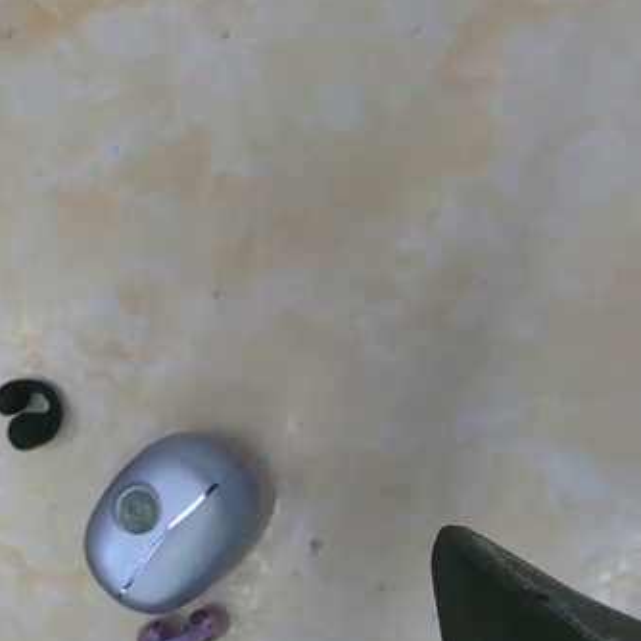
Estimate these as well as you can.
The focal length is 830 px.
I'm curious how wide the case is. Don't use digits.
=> Six centimetres.
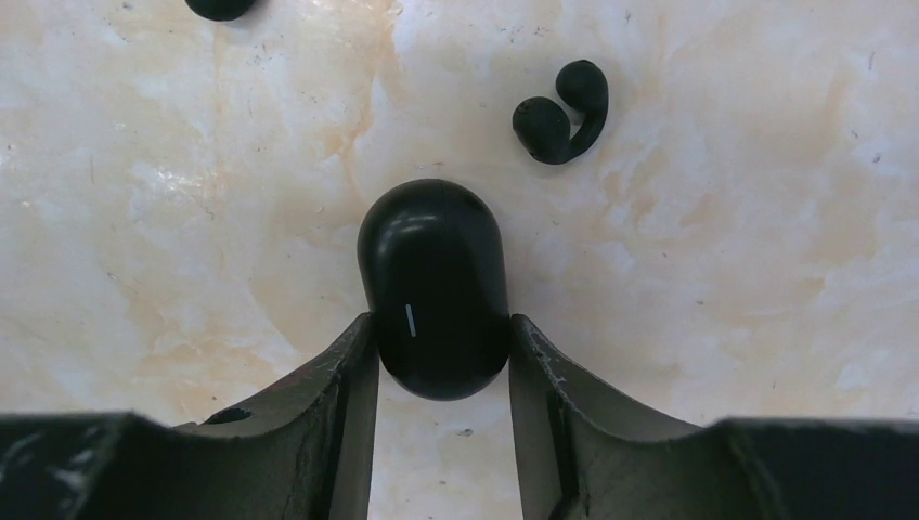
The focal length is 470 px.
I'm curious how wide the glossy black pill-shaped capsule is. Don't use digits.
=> Four centimetres.
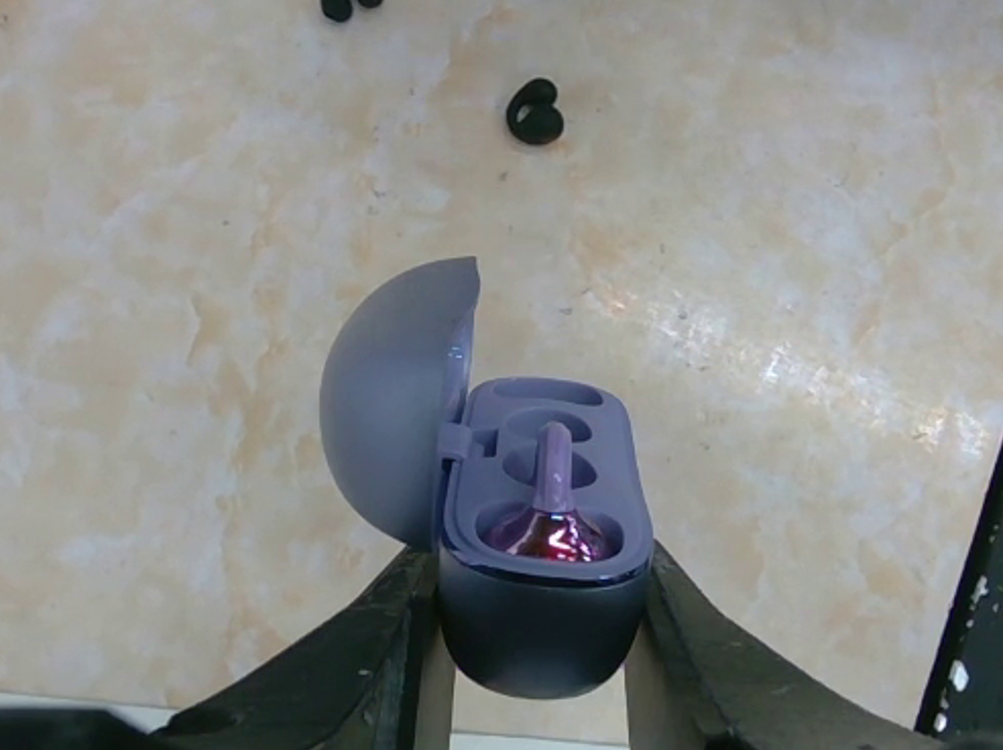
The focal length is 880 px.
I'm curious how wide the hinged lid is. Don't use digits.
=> Two centimetres.
